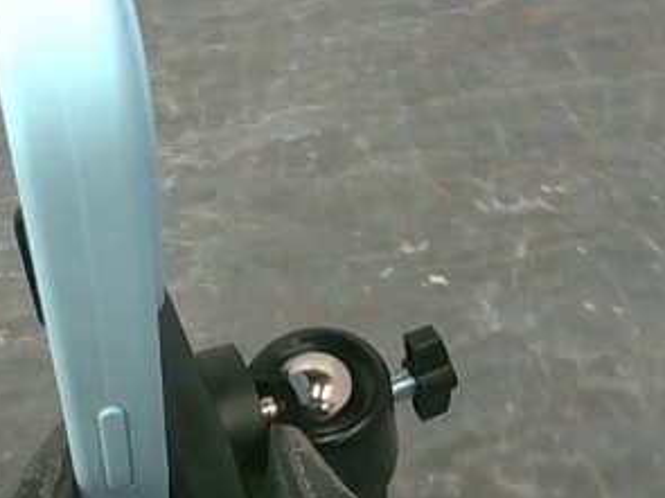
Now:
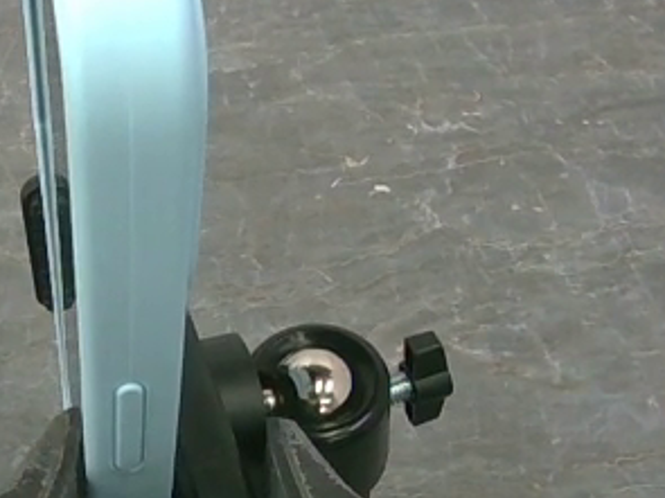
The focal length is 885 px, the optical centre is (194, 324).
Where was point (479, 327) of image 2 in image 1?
[527, 457]
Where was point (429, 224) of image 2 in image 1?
[486, 325]
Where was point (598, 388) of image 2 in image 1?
out of view
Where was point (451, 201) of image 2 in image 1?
[516, 297]
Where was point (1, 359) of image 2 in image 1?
[16, 463]
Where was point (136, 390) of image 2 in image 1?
moved
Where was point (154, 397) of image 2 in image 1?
moved
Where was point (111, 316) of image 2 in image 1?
moved
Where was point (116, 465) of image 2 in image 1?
moved
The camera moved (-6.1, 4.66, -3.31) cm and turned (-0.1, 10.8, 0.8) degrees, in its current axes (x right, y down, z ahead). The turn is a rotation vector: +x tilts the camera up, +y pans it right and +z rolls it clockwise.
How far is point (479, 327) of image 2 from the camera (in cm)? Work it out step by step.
In image 1: (527, 457)
Lens distortion: small
Corrected for the turn = (527, 457) rotated by (0.1, -10.8, -0.8) degrees = (349, 445)
Shift in x = 349 - 479 = -130 px
Pixels from centre = 349 - 194 = 155 px
Depth = (focal length * move right - pixels from centre * move ahead) / shift = (885 * (-6.1) - 155 * (-3.31)) / (-130) = (-5398.5 - (-513.05)) / (-130) = -4885.45 / (-130) = 37.6 cm
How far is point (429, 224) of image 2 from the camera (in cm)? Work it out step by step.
In image 1: (486, 325)
Lens distortion: small
Corrected for the turn = (486, 325) rotated by (0.1, -10.8, -0.8) degrees = (310, 321)
Shift in x = 310 - 429 = -119 px
Pixels from centre = 310 - 194 = 116 px
Depth = (focal length * move right - pixels from centre * move ahead) / shift = (885 * (-6.1) - 116 * (-3.31)) / (-119) = (-5398.5 - (-383.96)) / (-119) = -5014.54 / (-119) = 42.1 cm
